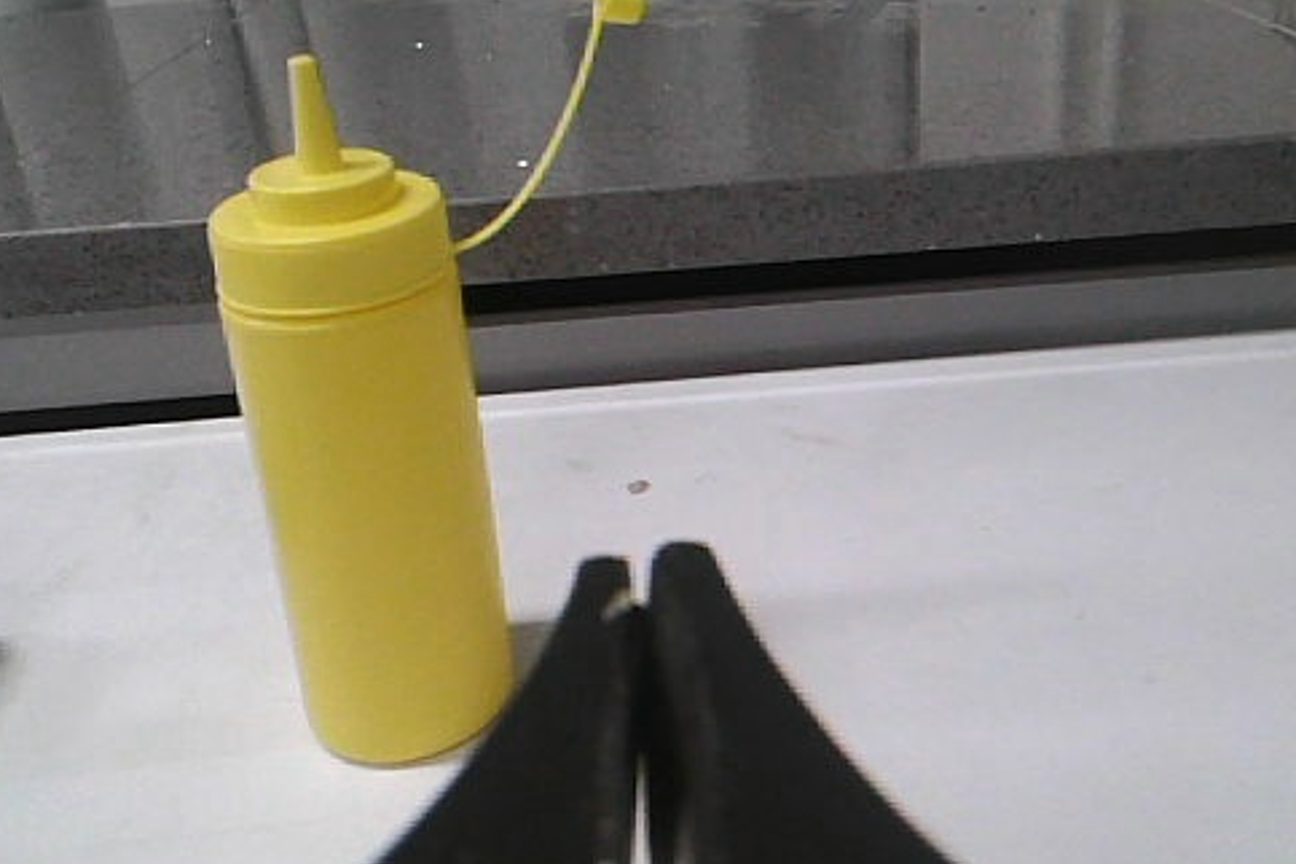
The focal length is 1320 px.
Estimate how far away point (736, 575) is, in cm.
47.1
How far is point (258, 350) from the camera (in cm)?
32.9
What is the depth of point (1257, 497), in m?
0.491
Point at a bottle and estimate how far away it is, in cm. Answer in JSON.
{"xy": [339, 285], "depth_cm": 32.1}
